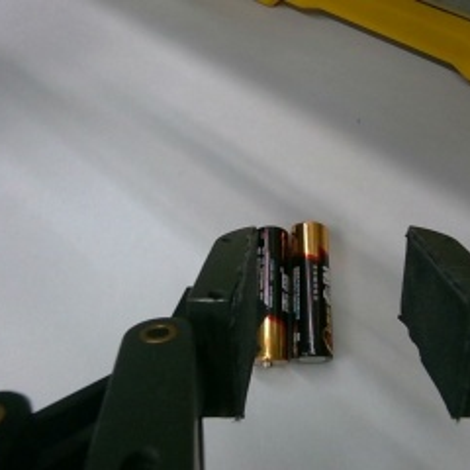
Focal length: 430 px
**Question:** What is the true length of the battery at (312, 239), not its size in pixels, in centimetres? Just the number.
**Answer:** 5.1

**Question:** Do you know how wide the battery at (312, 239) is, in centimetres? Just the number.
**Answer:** 1.3

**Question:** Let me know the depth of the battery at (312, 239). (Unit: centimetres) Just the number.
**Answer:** 15.9

